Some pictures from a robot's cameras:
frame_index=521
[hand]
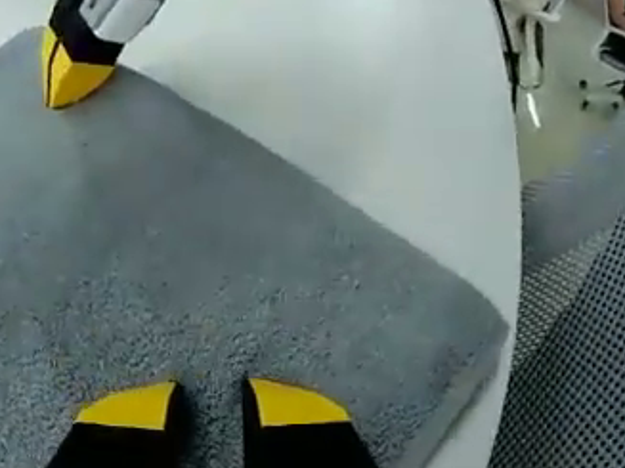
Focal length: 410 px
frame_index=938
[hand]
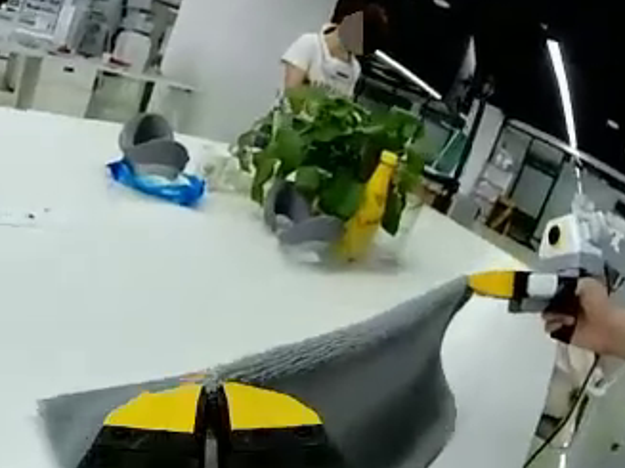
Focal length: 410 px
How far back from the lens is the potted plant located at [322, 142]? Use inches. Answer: 27.9
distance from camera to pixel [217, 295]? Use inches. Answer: 18.2
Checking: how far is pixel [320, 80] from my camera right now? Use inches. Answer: 63.6
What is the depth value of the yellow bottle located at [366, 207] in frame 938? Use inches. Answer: 27.8
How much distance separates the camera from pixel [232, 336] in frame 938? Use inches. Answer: 15.7
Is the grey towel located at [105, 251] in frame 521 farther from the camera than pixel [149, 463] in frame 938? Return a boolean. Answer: True
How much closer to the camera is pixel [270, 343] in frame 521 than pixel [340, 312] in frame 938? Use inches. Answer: 16.6
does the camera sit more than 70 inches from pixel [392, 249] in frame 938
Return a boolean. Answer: False
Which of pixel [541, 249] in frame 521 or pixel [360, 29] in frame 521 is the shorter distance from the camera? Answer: pixel [541, 249] in frame 521
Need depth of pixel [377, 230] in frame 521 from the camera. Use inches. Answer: 6.7
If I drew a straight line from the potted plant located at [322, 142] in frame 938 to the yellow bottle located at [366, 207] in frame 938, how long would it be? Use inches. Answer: 5.4
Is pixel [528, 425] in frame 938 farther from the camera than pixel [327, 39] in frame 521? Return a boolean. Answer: True
